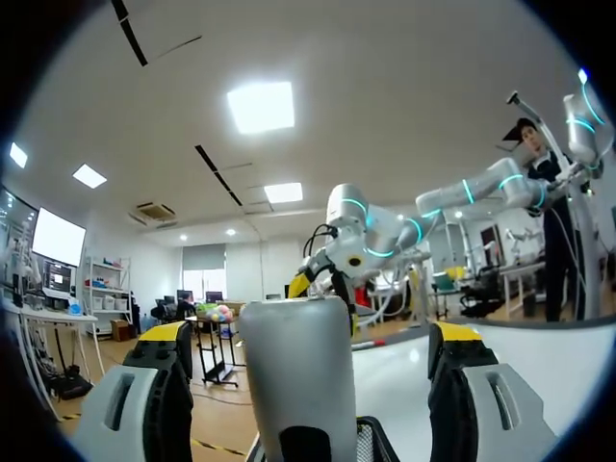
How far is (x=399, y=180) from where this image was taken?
3.296 m

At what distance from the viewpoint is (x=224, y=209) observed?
12.174ft

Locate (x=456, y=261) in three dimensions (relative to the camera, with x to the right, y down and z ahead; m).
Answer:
(3.633, 0.584, 4.199)

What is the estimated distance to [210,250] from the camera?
484.6cm

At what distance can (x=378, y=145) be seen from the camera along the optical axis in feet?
7.902

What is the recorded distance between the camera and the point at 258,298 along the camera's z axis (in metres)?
4.584

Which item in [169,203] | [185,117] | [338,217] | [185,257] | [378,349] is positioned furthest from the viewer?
[185,257]

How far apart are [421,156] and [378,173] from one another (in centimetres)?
76.8

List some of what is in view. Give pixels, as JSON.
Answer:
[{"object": "probe", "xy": [294, 370]}]

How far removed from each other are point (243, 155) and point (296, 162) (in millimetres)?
739

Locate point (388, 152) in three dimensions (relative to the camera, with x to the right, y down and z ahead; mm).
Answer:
(1058, -1201, 2540)

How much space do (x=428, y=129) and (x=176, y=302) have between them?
21.291ft

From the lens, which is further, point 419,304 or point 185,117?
point 419,304

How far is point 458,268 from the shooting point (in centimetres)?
388.1

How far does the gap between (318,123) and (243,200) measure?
2079mm

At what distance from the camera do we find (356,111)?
5.974 feet

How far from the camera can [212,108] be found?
1.491m

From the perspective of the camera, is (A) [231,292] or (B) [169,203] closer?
(B) [169,203]
